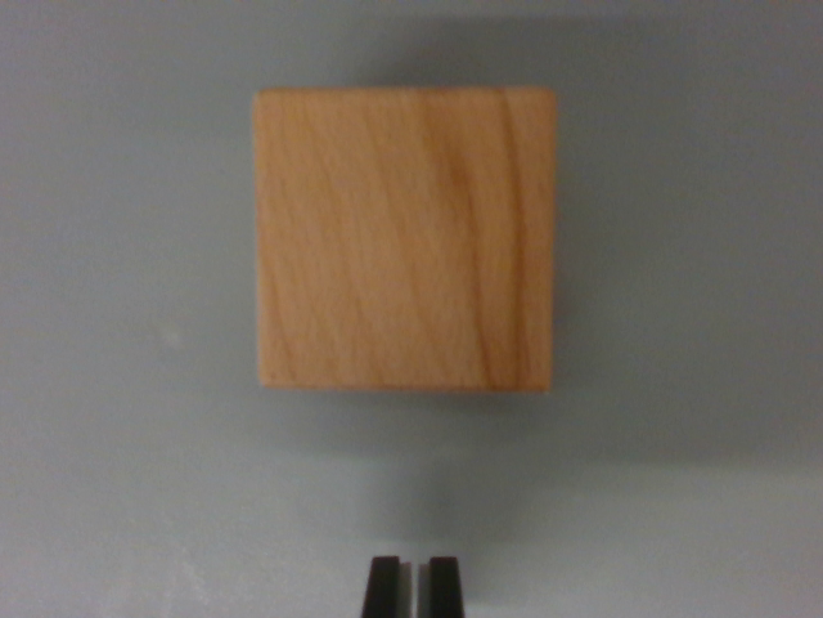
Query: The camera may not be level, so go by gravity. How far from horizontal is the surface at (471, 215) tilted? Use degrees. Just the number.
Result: 0
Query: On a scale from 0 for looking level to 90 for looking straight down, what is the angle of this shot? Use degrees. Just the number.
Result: 85
